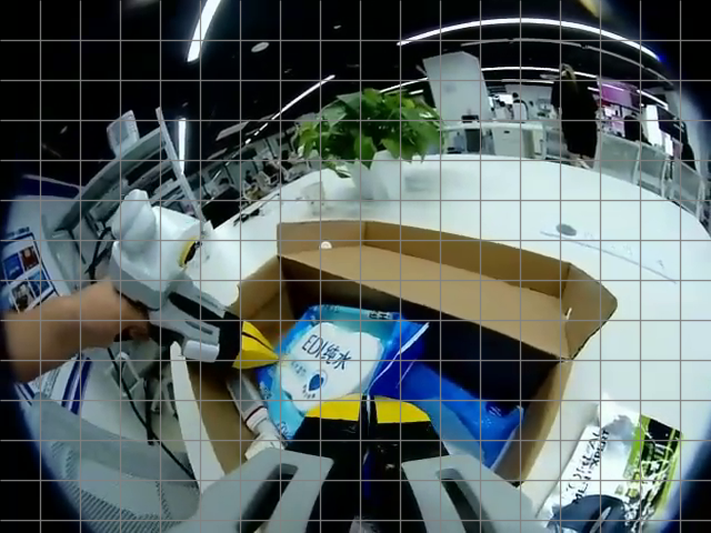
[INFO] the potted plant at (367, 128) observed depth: 43.7 cm
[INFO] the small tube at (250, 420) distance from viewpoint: 16.2 cm
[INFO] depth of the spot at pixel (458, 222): 38.7 cm
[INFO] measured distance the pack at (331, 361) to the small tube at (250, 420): 9.9 cm
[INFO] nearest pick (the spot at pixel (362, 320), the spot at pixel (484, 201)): The spot at pixel (362, 320)
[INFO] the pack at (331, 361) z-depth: 16.0 cm
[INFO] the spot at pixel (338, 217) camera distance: 57.2 cm
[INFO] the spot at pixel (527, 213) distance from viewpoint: 35.0 cm
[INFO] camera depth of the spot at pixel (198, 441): 18.1 cm
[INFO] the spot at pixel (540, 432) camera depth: 6.1 cm
